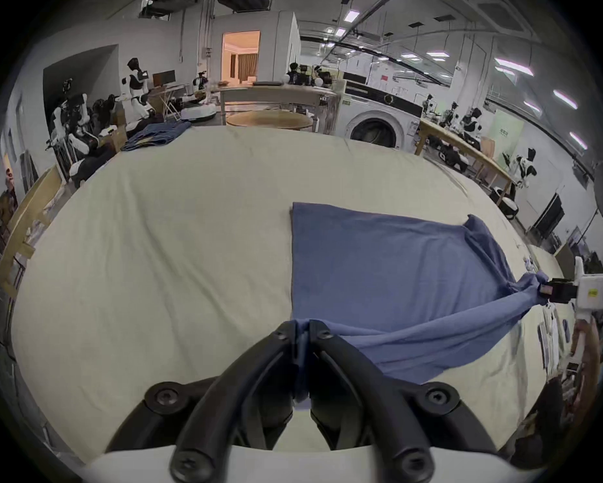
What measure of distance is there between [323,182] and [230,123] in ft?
4.20

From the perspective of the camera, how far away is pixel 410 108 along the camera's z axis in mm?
883

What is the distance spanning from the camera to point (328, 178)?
43.2 cm

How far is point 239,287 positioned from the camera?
0.723ft

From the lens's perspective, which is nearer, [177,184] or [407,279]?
[407,279]

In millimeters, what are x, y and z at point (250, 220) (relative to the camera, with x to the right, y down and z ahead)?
(-86, -36, 301)

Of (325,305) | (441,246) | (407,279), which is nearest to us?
(325,305)

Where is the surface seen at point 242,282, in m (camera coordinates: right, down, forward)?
(-0.076, 0.053, 0.226)

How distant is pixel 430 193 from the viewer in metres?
0.49

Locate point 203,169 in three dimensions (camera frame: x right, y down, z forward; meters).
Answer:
(-0.243, -0.180, 0.397)

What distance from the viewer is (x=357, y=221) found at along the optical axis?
1.059 ft

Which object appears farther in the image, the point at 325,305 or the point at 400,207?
the point at 400,207

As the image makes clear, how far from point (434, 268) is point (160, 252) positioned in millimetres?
459

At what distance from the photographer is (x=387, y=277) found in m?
0.26

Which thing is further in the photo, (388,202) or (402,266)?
(388,202)

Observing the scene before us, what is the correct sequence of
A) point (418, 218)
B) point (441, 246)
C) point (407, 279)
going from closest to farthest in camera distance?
point (407, 279) < point (441, 246) < point (418, 218)

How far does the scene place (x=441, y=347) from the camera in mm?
167

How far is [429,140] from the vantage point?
377.5cm

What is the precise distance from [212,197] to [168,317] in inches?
9.32

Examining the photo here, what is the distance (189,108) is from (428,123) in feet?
11.89

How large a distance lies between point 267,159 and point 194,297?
393mm

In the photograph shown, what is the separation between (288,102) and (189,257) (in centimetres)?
128.2

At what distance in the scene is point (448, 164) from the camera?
295.1cm
